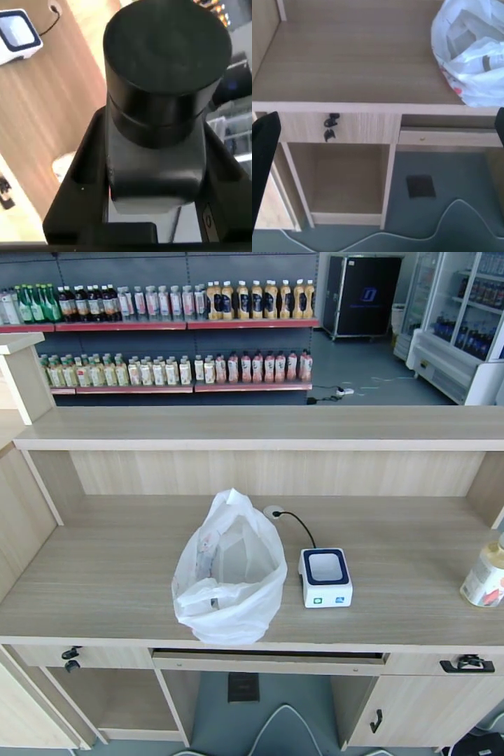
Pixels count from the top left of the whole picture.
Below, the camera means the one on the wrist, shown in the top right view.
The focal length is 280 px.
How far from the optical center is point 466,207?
109.5 centimetres

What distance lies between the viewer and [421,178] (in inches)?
45.70

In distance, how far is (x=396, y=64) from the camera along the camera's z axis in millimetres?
622

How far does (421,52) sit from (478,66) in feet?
0.582

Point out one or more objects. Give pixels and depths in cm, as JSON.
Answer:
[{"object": "shopping bag", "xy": [484, 45], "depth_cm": 48.6}]

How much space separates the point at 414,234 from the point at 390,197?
16.3cm

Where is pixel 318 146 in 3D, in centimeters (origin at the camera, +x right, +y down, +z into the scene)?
(-22.6, 7.9, 103.3)

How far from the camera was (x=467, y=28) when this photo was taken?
2.226 ft

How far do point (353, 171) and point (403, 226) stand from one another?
273mm

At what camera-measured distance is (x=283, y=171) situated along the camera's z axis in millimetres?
745

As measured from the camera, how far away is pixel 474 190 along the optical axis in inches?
44.93

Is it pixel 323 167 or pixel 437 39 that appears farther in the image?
pixel 323 167

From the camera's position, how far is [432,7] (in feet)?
2.617

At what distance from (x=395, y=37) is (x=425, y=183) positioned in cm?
65.6

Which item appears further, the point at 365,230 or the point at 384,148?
the point at 365,230

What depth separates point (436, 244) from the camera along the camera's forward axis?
3.276 feet

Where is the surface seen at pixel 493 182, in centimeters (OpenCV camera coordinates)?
(46.6, 23.1, 116.4)
